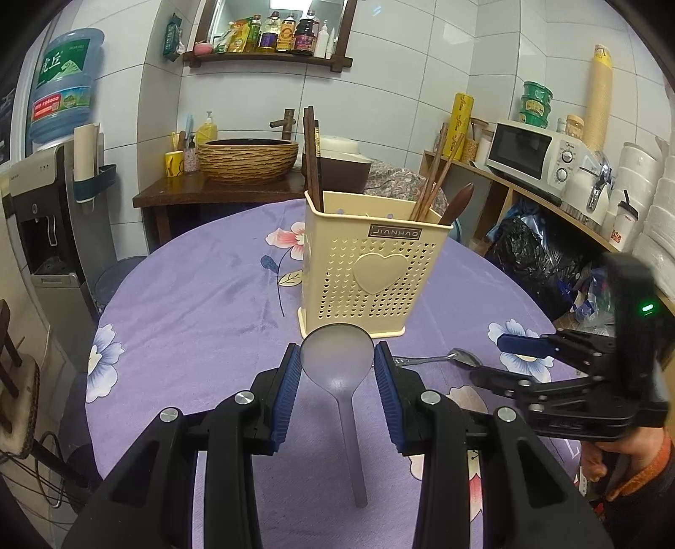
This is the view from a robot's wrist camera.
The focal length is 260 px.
Please determine how far apart the round table at column 190, row 296 and the wash basin at column 249, row 158 are. Answer in cm.
58.4
How far apart, point to point, are the metal spoon at column 443, row 359 and the surface at column 298, row 186 (cm)?
76.0
Quick sanity check: the translucent plastic ladle at column 338, row 359 more than 20 cm out from the camera?
No
Between the metal spoon at column 443, row 359 and the wash basin at column 249, row 158, what's closest to the camera?
metal spoon
If I'm looking through this camera, how far away is the wooden spoon at column 458, row 203 (cm)?
22.7
the cream perforated utensil holder at column 367, row 262 further than 49 cm from cam
No
Report the depth value at the microwave at column 532, row 154. Answer in cm.
69.3
Between the translucent plastic ladle at column 338, row 359 and the wooden spoon at column 458, row 203, what's the distance (cm)?
19.8
